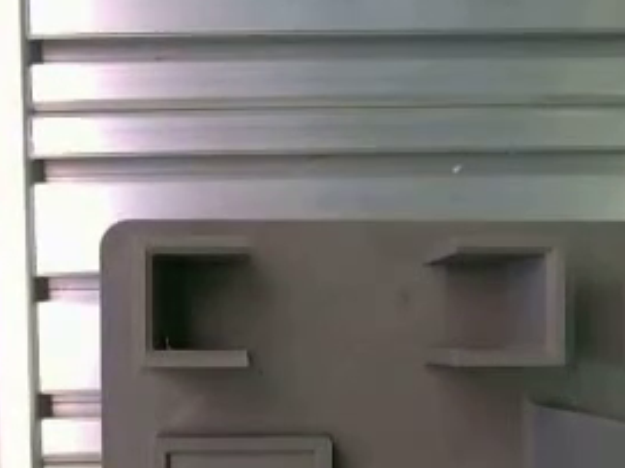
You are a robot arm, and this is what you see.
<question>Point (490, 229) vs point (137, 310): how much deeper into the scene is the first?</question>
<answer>About 2.4 inches</answer>
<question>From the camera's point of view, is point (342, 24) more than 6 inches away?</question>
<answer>Yes</answer>
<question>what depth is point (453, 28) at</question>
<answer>About 12.9 inches</answer>
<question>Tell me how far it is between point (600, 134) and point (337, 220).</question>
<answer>About 3.8 inches</answer>
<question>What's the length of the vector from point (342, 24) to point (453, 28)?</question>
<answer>About 1.5 inches</answer>
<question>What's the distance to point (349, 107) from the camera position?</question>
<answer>About 12.7 inches</answer>
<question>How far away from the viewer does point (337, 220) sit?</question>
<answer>About 12.3 inches</answer>
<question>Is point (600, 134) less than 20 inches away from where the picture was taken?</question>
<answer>Yes</answer>
